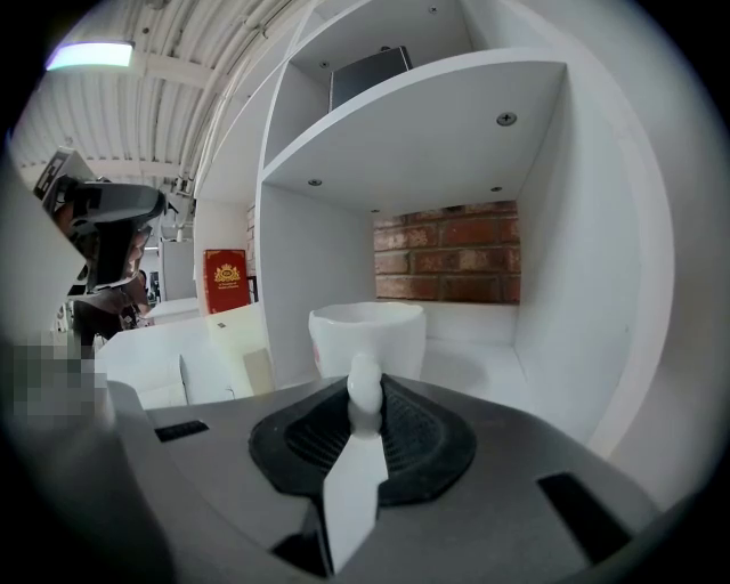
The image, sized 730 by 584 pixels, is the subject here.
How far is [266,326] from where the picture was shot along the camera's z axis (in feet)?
0.561

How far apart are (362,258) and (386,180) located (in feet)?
0.478

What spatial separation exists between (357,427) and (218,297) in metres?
0.792

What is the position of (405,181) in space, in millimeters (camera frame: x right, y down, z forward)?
(46, -127, 181)

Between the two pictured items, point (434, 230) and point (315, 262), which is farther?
point (434, 230)

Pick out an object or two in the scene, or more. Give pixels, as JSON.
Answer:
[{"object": "black box", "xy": [372, 75]}, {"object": "white cup", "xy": [367, 333]}]

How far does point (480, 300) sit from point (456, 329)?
107mm

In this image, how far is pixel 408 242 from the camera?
15.52 inches

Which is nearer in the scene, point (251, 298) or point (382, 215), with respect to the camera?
point (382, 215)

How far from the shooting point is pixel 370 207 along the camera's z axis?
0.261 metres

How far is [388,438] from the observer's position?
0.086 m

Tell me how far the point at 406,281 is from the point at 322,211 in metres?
0.261

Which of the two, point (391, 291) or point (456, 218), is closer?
point (456, 218)

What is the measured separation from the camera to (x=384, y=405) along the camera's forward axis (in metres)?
0.095

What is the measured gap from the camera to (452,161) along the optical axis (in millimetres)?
133

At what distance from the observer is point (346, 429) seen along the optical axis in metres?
0.091

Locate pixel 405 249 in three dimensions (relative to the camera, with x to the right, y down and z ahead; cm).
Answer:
(9.4, -9.7, 40.2)

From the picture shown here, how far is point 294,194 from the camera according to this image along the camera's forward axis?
0.185 metres
